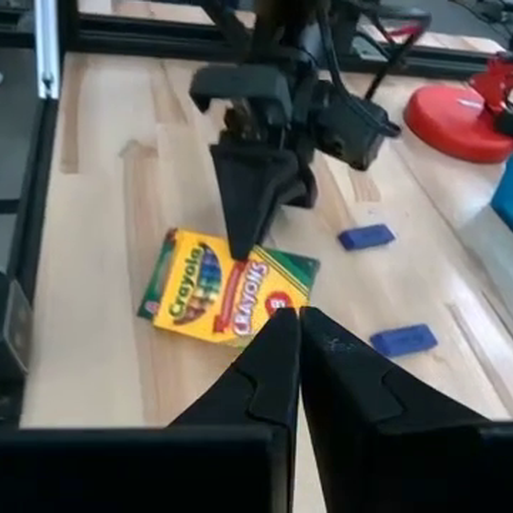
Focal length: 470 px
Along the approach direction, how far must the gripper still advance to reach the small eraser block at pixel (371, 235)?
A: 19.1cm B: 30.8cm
B

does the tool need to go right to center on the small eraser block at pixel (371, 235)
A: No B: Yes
B

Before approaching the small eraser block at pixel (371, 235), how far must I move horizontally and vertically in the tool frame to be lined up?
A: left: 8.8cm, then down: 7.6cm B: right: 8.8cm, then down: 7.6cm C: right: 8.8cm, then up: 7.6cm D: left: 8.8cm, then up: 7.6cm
B

